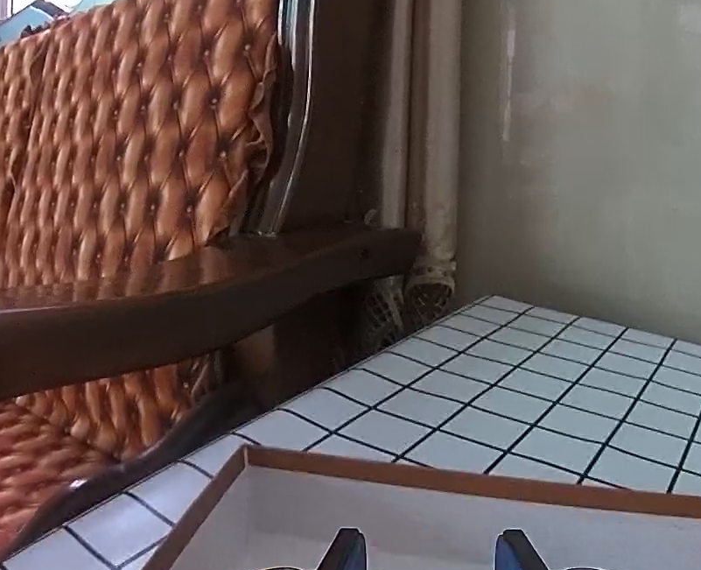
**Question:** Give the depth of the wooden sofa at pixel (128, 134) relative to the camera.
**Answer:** 66.9 cm

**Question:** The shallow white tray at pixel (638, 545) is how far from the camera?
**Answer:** 23.1 cm

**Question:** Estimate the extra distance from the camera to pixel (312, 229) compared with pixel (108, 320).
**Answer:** 22.2 cm

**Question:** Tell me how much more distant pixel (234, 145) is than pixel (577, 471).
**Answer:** 24.4 cm

